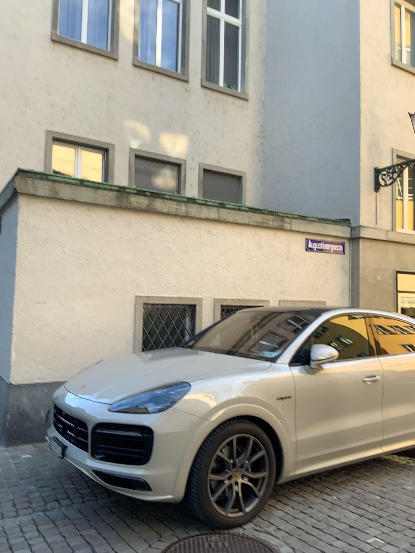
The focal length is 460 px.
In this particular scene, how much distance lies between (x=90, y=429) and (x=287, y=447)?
5.02ft

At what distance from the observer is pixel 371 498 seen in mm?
3744

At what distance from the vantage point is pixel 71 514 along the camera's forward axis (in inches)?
139

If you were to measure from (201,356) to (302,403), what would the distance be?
36.5 inches

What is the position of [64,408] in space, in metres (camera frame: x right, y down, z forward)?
(-1.11, 1.08, 3.60)

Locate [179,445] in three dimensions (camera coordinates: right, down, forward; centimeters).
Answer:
(-18, 117, 308)

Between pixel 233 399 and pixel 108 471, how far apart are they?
3.24 ft

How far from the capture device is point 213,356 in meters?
3.98

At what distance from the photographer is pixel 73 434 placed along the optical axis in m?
3.49

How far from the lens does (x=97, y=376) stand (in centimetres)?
389

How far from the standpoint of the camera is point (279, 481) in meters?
3.60

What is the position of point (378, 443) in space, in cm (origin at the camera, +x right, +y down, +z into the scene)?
(156, 157, 418)

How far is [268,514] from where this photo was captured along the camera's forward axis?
11.4 ft

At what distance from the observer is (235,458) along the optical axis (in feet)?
11.1

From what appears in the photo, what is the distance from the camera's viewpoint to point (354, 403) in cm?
405
